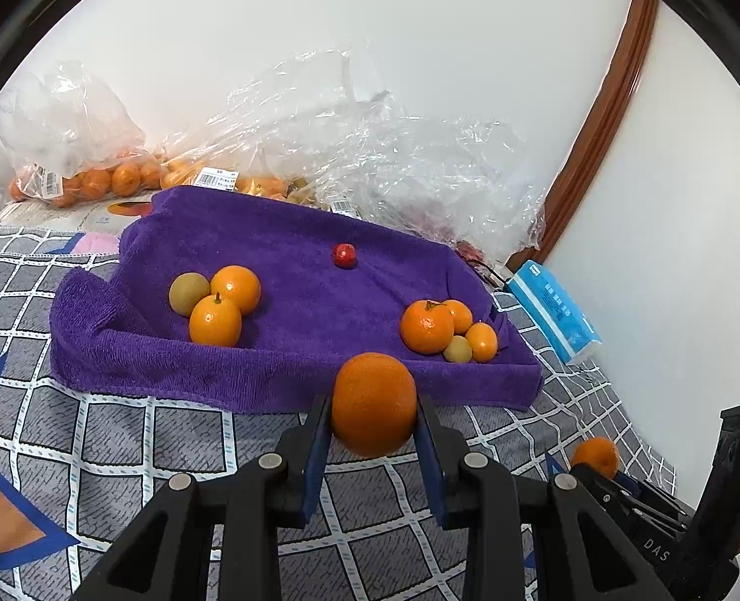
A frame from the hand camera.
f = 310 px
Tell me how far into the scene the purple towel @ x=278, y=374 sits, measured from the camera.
13.8 centimeters

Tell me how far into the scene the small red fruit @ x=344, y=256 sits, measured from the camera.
29.0 centimeters

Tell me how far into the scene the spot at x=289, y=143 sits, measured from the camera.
32.9 centimeters

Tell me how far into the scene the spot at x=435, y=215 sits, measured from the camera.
36.7 centimeters

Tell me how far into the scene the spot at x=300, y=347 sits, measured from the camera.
19.3 centimeters

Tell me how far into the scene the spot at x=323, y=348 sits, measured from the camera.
20.2 centimeters

